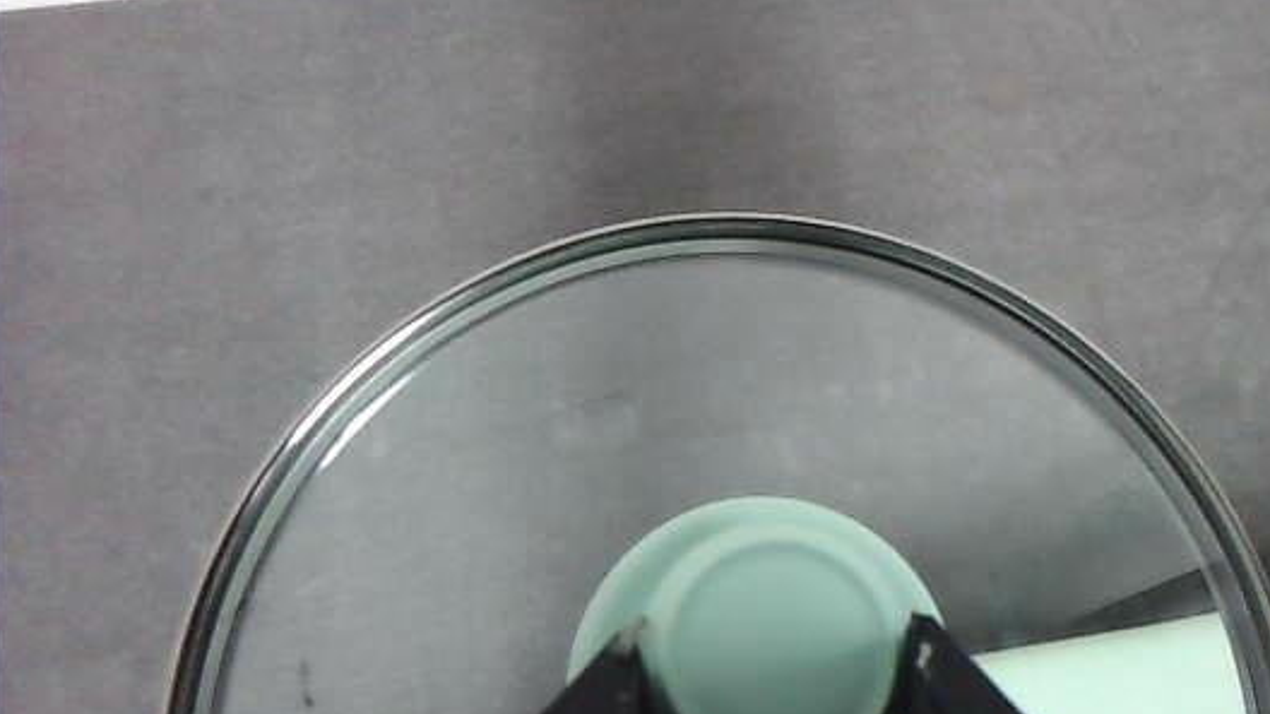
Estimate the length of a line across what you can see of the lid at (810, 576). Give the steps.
Physical span: about 14.7 cm
Edge pixels: (199, 596), (1257, 563)
Span in the image = sqrt((1257 - 199)^2 + (596 - 563)^2) = 1059 px
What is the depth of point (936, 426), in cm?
37.7
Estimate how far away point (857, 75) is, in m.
0.449
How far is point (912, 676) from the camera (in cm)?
11.0
